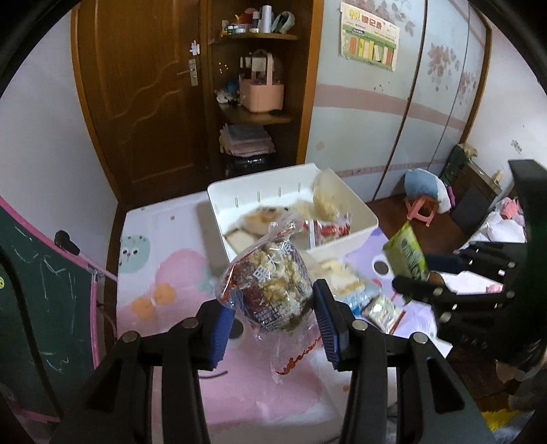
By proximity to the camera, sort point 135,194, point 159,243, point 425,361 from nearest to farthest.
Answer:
point 425,361 < point 159,243 < point 135,194

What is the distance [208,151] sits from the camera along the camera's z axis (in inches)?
56.59

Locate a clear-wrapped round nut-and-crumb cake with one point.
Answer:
(270, 287)

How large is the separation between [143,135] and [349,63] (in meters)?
1.318

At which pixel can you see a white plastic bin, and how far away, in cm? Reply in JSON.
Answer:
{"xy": [345, 246], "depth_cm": 40.6}

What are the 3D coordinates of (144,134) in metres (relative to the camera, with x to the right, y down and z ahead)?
(-0.877, -0.668, 1.133)

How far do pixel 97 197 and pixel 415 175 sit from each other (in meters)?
2.344

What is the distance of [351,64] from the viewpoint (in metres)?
0.690

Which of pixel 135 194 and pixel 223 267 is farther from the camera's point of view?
pixel 135 194

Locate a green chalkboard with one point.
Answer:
[41, 307]

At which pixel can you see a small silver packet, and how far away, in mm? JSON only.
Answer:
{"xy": [383, 313], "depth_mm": 345}

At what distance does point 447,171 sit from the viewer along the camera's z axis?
5.528ft

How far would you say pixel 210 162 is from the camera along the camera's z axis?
1.519 meters

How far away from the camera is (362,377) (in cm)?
4.6

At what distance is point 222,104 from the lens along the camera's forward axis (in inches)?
40.75

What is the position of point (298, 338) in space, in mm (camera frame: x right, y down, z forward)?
(17, 68, 122)

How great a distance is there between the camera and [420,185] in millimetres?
1306

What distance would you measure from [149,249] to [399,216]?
5.750ft

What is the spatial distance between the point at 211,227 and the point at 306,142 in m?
0.696

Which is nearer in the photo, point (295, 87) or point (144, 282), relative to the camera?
point (144, 282)

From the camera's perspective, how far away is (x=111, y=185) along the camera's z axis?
1257mm
